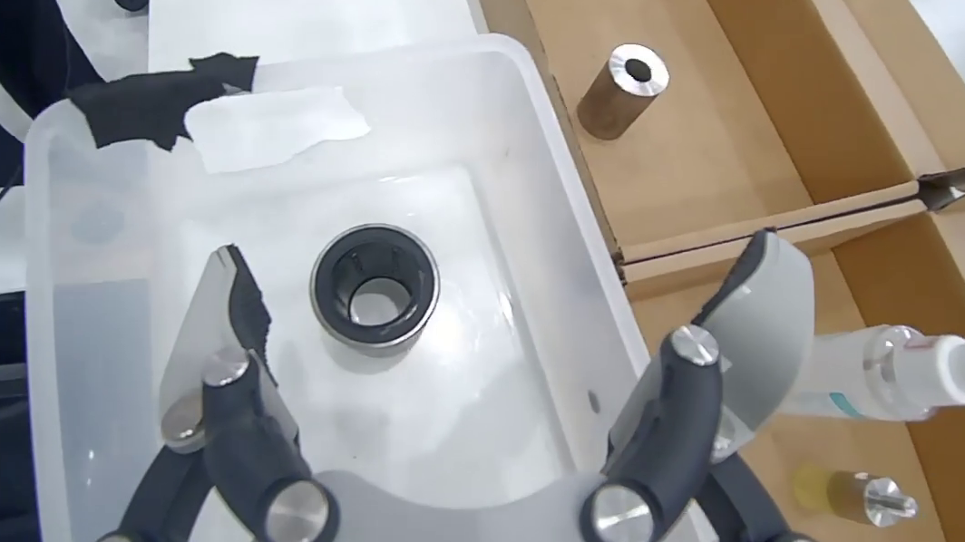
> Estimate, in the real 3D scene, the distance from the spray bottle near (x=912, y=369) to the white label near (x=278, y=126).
The white label lies at a distance from the spray bottle of about 27.9 cm.
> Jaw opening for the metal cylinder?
For the metal cylinder, the width is 3.6 cm.
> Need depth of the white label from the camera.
Looking through the camera, the white label is about 19.5 cm away.
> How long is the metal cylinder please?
Along its longest axis, the metal cylinder measures 6.3 cm.
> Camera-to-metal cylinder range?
The metal cylinder has a depth from the camera of 25.4 cm.
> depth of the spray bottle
From the look of it, the spray bottle is 15.3 cm from the camera.
